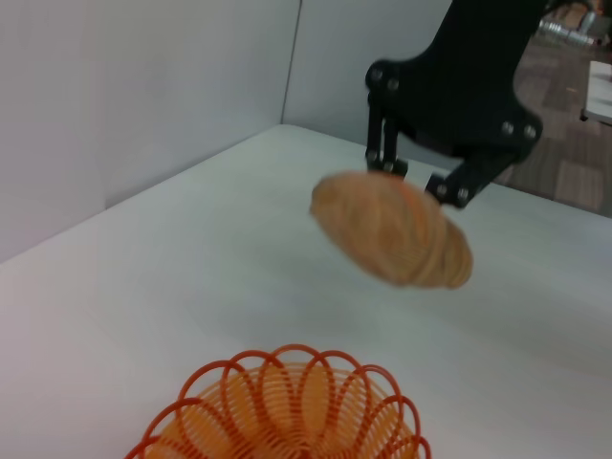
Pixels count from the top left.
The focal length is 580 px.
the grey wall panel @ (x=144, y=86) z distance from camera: 55 centimeters.
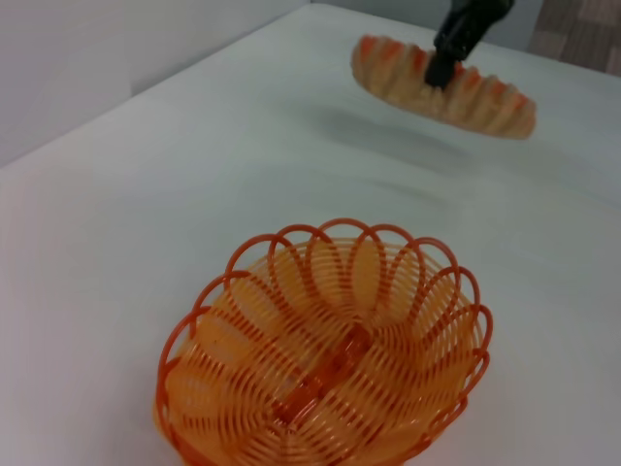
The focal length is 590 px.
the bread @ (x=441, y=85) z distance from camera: 42 centimeters.
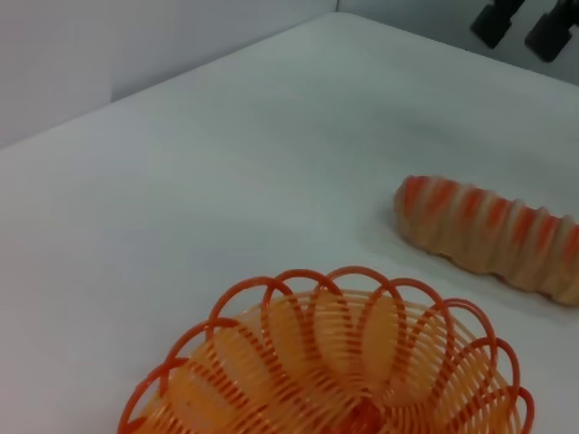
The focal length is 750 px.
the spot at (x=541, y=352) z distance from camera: 40 centimeters.
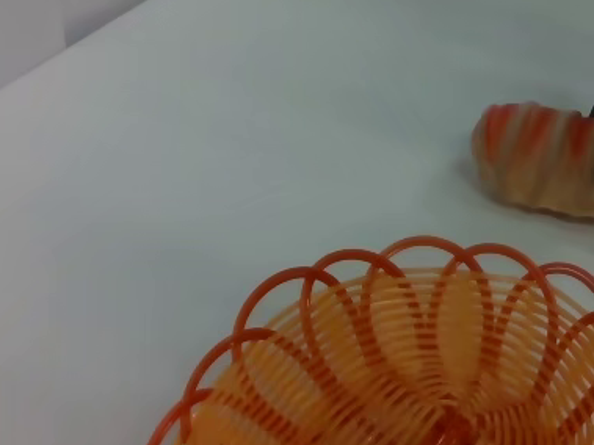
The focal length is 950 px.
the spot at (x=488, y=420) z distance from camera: 32 centimeters.
